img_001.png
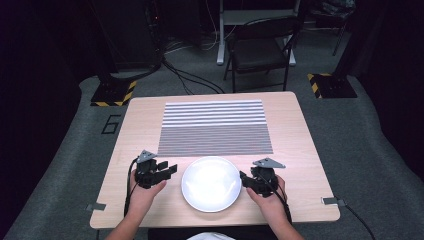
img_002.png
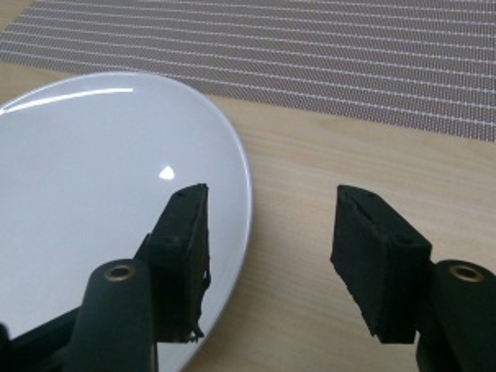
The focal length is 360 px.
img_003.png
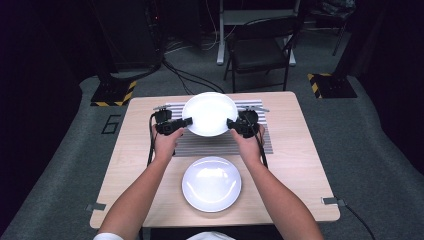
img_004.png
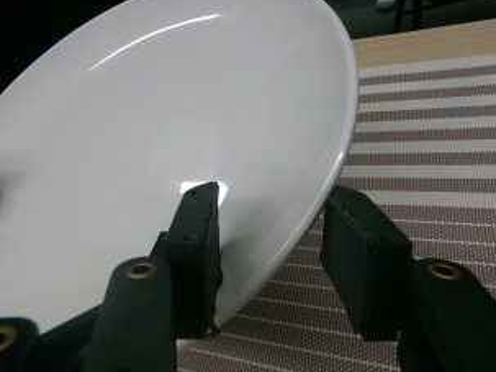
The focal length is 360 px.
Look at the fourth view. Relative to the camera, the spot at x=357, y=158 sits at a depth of 27.0 centimeters.
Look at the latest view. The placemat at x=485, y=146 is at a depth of 24.2 centimeters.
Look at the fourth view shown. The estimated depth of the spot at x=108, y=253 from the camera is 12.6 centimeters.
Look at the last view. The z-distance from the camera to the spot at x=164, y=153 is 14.8 centimeters.
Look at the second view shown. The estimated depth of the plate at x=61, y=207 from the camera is 20.5 centimeters.
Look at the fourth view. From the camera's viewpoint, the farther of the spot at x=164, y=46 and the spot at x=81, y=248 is the spot at x=164, y=46.
